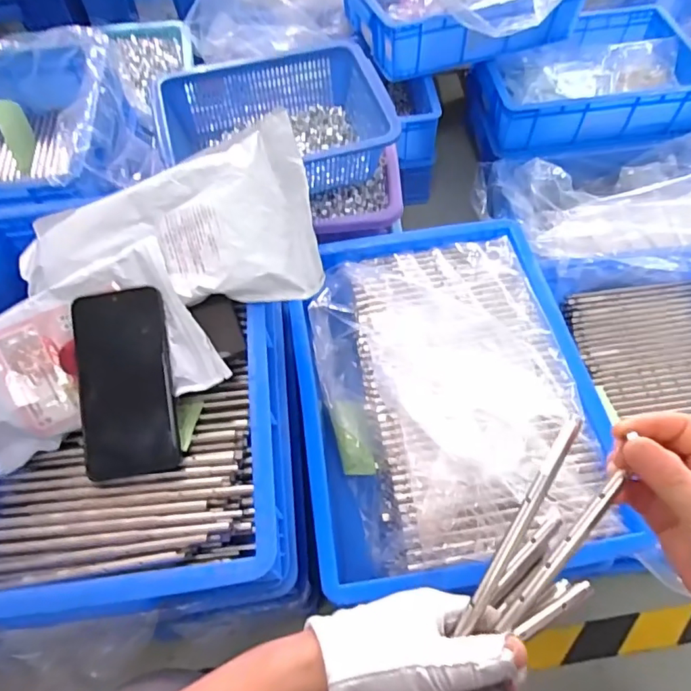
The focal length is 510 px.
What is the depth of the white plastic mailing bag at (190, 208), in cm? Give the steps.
Opposite edges: (29, 295), (305, 168)
Physical span across the line of sight ≈ 29.8 cm
Span in the image = √((305 − 29)² + (295 − 168)²) = 304 px
Depth = focal length × physical span ÷ span in the image = 510 × 29.8 ÷ 304 = 50.0 cm
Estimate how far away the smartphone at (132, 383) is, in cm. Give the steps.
Opposite edges: (114, 292), (135, 476)
Physical span across the line of sight ≈ 16.1 cm
Span in the image = √((135 − 114)² + (476 − 292)²) = 185 px
Depth = focal length × physical span ÷ span in the image = 510 × 16.1 ÷ 185 = 44.4 cm
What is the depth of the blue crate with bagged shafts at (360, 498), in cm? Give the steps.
Opposite edges: (417, 229), (470, 594)
Physical span across the line of sight ≈ 42.3 cm
Span in the image = √((470 − 417)² + (594 − 229)²) = 369 px
Depth = focal length × physical span ÷ span in the image = 510 × 42.3 ÷ 369 = 58.5 cm
